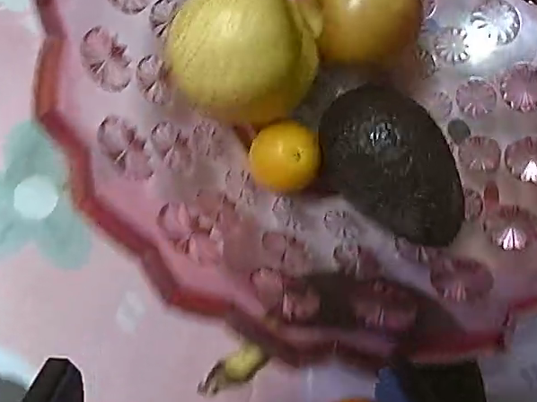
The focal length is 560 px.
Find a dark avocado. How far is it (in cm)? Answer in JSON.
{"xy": [392, 166], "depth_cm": 22.9}
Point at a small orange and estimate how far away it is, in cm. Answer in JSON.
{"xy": [285, 157], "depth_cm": 24.0}
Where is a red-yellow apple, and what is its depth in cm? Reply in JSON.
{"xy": [365, 4], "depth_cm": 23.0}
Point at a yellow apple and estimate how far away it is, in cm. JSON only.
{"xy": [240, 49], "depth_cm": 21.9}
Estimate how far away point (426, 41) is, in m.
0.295
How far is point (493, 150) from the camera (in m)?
0.270
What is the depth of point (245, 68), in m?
0.224
